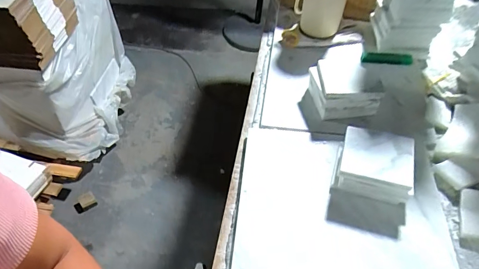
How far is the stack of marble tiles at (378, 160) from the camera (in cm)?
56.0
